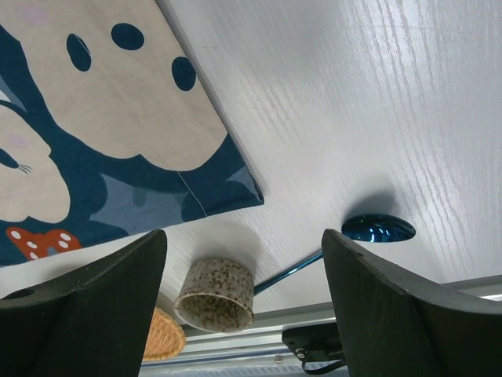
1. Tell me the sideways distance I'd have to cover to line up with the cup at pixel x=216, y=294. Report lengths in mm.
I need to move sideways to line up with the cup at pixel x=216, y=294, and the move is 25 millimetres left.
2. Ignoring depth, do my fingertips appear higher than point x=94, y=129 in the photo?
No.
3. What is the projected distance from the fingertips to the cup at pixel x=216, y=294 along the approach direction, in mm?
To be level with the cup at pixel x=216, y=294, the gripper must still advance 16 millimetres.
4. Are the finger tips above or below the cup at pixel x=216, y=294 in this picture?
In the picture, the finger tips are above the cup at pixel x=216, y=294.
